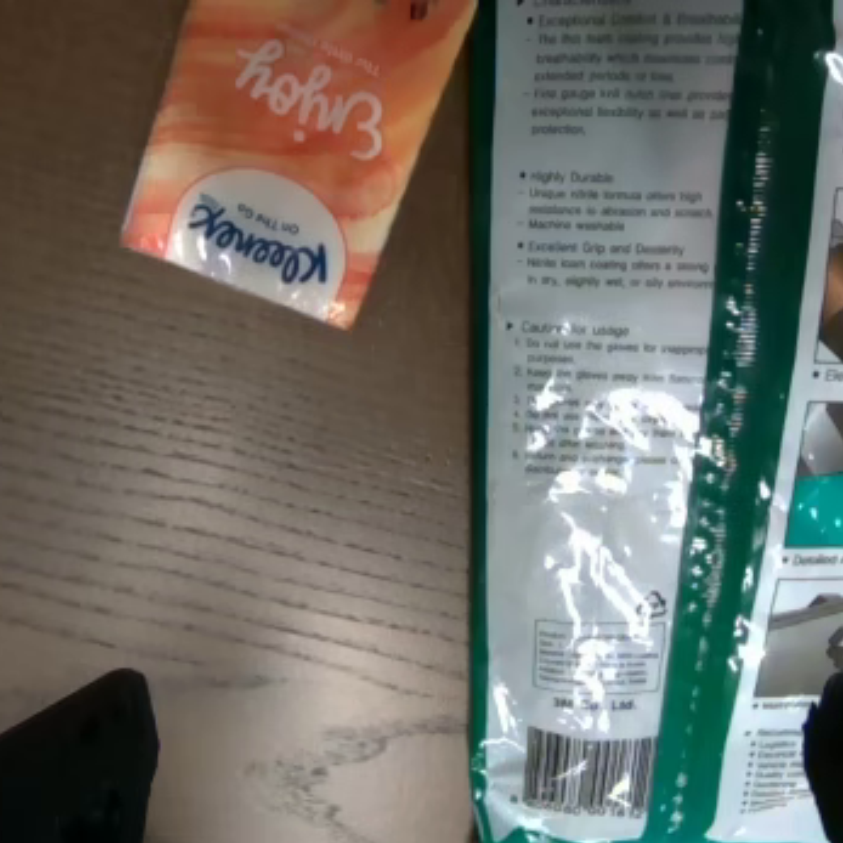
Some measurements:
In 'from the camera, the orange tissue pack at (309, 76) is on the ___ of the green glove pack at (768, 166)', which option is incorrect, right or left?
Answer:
right
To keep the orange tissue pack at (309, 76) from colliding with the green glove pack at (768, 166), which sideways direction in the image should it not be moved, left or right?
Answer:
right
